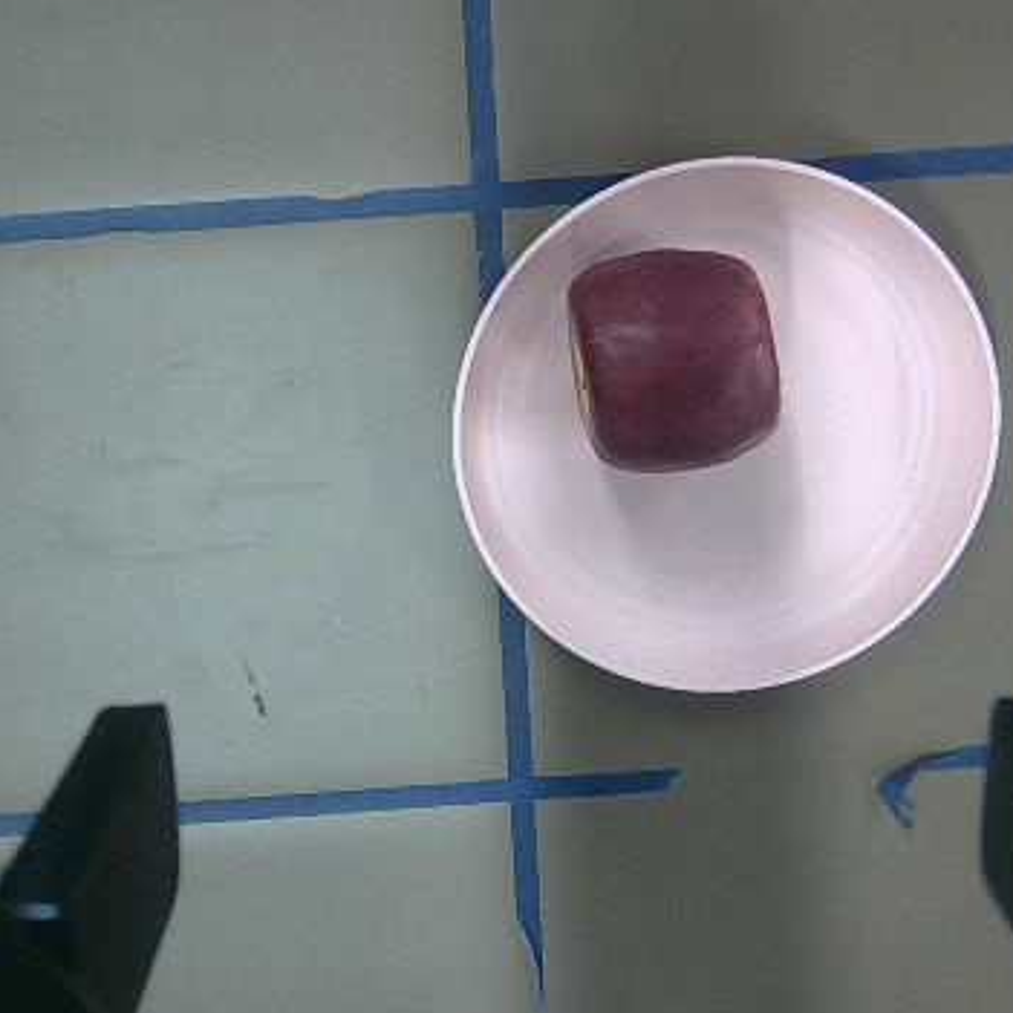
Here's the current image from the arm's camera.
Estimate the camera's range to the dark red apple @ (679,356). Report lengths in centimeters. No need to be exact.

about 42 centimeters

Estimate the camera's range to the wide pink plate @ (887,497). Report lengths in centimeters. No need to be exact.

about 51 centimeters

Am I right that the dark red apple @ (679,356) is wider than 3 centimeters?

yep

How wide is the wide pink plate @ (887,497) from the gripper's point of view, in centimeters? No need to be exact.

about 20 centimeters

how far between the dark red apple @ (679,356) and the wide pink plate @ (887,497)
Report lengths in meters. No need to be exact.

about 0.13 meters

